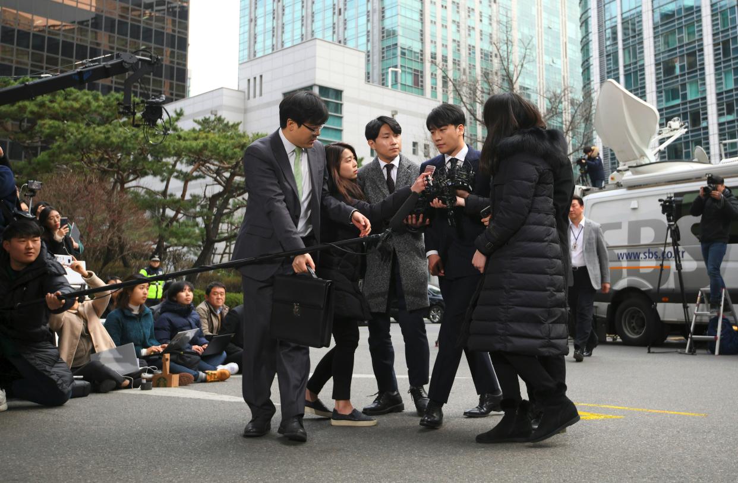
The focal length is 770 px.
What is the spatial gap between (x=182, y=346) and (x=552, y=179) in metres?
4.89

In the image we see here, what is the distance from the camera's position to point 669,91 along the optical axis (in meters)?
61.7

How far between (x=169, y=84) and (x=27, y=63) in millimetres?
12476

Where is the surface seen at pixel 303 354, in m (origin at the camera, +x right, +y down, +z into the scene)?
(-0.37, 0.64, 4.36)

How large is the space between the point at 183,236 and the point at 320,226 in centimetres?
2654

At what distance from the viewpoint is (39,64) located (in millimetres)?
51406

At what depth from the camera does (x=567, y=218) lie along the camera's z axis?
4.35m

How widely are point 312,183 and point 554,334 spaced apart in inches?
65.1

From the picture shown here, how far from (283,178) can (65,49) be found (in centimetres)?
5397

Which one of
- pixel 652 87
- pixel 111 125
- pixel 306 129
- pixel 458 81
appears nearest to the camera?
pixel 306 129

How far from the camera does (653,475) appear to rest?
329cm

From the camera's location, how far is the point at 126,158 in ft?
96.8

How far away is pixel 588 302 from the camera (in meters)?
9.98

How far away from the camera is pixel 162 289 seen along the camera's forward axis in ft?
58.7

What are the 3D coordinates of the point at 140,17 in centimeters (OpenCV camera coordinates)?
(-1728, -1694, 5828)

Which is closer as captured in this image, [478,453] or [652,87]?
[478,453]

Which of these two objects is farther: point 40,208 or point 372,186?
point 40,208

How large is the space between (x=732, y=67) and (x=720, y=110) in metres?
3.17

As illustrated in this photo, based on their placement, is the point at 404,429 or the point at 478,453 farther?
the point at 404,429

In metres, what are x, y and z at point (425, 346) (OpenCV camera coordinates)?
(0.38, 0.71, 5.19)

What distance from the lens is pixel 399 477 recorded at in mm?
3262

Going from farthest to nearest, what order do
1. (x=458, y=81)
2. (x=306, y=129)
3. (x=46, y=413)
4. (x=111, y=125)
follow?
(x=458, y=81) → (x=111, y=125) → (x=46, y=413) → (x=306, y=129)

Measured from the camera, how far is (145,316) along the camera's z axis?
805 cm
